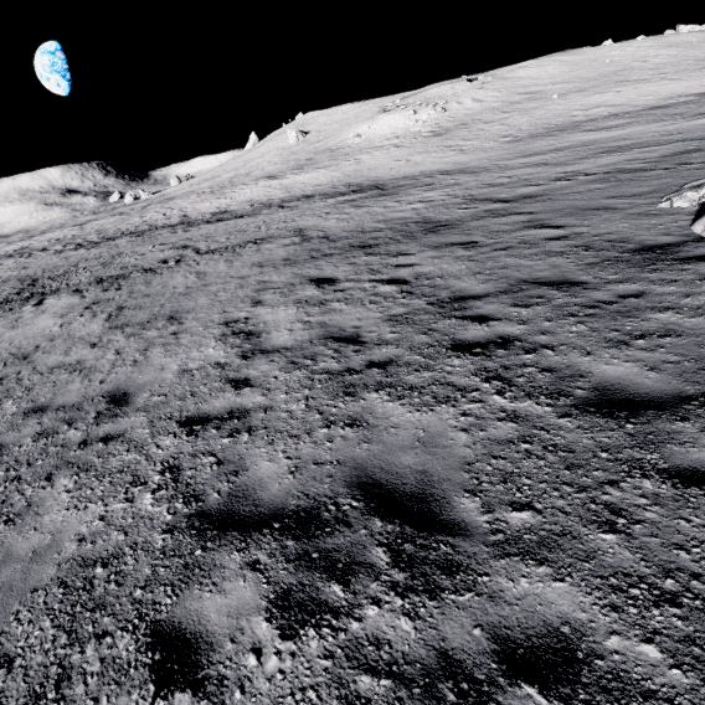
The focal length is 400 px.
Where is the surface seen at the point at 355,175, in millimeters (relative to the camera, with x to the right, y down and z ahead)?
(252, -16038, 35406)

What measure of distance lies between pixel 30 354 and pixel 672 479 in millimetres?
13252

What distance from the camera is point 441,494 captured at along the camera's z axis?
3.54 m

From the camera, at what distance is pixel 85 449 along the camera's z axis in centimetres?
570

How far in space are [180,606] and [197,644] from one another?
409 mm

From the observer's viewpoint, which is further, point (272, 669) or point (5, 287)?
point (5, 287)

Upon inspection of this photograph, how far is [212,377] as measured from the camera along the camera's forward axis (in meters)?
6.96

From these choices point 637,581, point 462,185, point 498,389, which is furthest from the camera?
point 462,185

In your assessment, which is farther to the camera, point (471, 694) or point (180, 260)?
point (180, 260)

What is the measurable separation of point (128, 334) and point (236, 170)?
6750 centimetres

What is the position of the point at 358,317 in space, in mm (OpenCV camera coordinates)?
(106, -731, 8053)

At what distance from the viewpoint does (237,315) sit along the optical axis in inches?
381

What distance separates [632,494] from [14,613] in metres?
5.17

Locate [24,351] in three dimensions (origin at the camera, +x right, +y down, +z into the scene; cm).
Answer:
(-898, -3, 1074)

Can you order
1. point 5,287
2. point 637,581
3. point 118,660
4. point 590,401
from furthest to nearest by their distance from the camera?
point 5,287 > point 590,401 > point 118,660 > point 637,581

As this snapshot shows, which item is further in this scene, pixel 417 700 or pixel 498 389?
pixel 498 389

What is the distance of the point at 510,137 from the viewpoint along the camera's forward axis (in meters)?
33.8

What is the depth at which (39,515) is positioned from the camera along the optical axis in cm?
460

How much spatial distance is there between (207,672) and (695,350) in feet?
18.7

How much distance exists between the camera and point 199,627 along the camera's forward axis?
2931 mm

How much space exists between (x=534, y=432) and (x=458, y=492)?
109 centimetres

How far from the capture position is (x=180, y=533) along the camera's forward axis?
386 centimetres

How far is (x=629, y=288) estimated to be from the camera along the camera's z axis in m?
6.51
